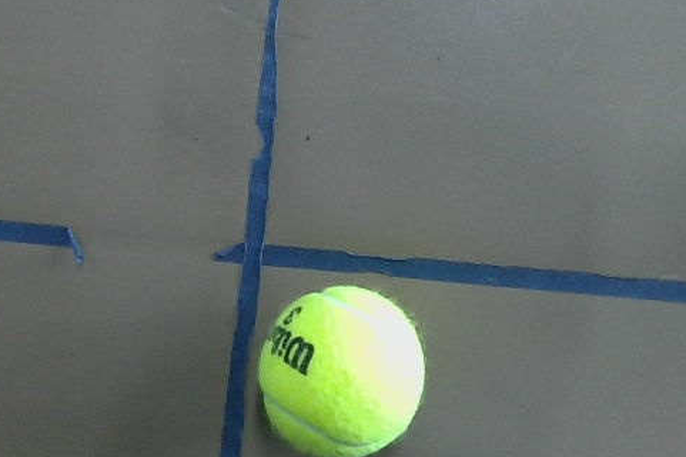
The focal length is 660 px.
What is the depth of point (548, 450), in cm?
30.3
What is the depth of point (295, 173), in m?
0.319
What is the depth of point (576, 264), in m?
0.310
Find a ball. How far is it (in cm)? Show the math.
Location: (341, 367)
Opposite edges: (315, 293), (368, 453)
Size in pixels = sqrt((368 - 315)^2 + (453 - 293)^2) = 169 px
Physical size: about 6.4 cm
Distance = focal length * physical size / size in pixels = 660 * 6.4 / 169 = 25.0 cm
